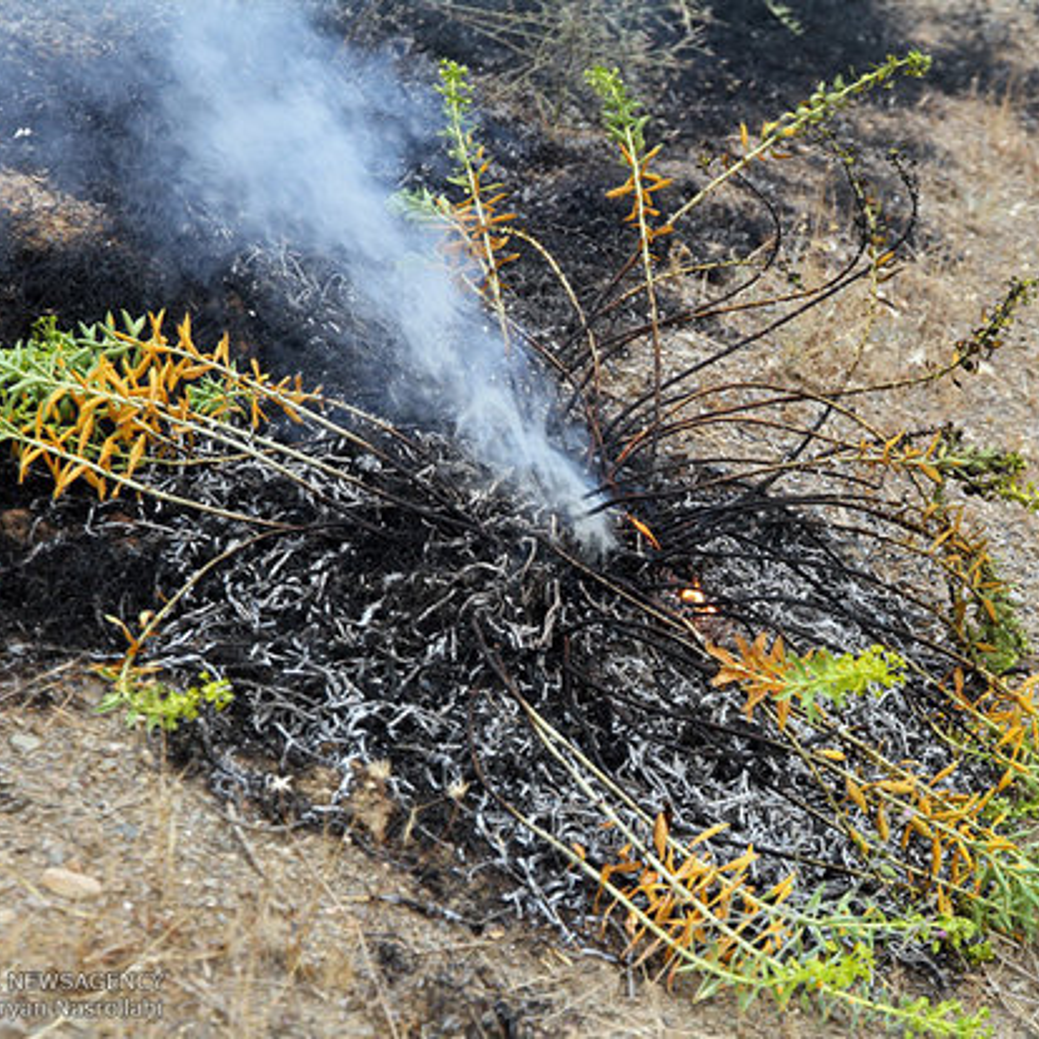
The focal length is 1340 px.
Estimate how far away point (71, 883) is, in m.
2.12
